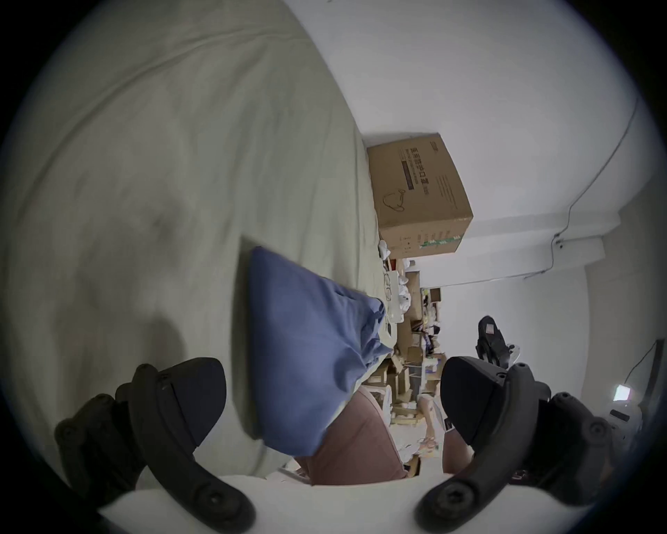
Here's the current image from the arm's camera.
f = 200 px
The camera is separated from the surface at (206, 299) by 4 inches.
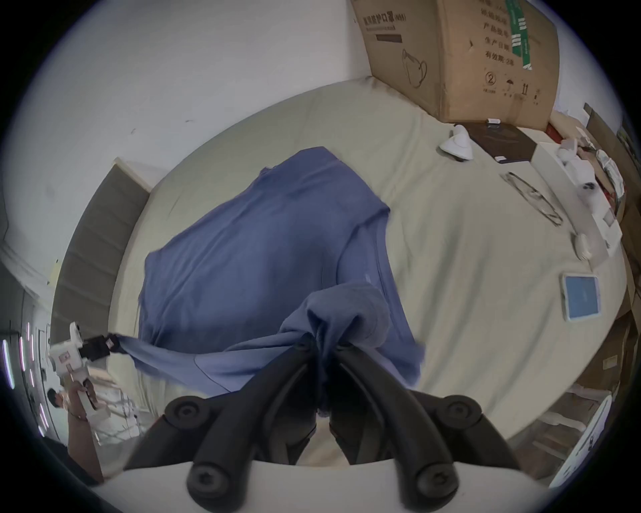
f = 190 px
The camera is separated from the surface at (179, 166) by 31 inches.
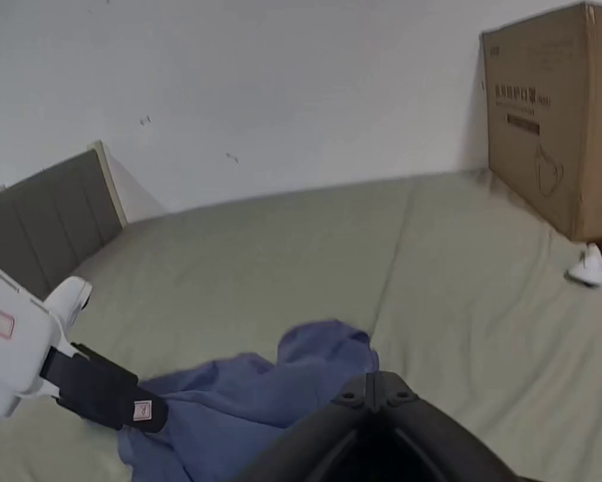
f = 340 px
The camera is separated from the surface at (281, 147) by 46 inches.
